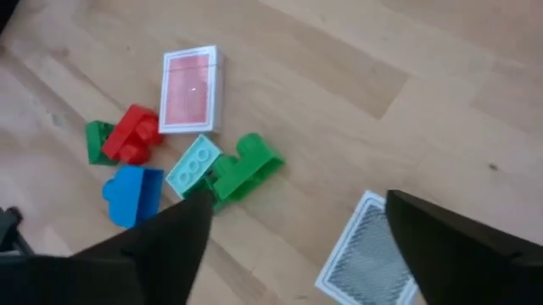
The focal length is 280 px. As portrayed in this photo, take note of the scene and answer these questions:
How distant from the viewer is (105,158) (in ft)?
1.006

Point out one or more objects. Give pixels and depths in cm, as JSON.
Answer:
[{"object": "deck", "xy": [368, 253], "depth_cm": 21.6}]

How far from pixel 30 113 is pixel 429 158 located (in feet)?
1.683

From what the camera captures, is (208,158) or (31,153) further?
(31,153)

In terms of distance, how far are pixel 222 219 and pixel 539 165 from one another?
267mm

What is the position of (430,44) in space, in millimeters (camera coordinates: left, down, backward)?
(-137, -95, -235)

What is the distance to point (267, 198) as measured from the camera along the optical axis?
266 millimetres

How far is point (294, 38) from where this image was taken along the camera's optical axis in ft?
0.905

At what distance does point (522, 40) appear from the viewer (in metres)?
0.214

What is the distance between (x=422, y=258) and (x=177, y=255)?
7.3 cm

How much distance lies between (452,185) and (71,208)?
0.424 meters

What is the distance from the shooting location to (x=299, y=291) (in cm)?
24.7

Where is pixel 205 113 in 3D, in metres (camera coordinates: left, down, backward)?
(0.068, -0.042, -0.278)

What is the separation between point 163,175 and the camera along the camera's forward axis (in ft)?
1.006

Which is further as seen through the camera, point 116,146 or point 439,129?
point 116,146

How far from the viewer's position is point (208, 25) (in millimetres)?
311

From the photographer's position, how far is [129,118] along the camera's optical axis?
291mm

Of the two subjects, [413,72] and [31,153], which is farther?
[31,153]
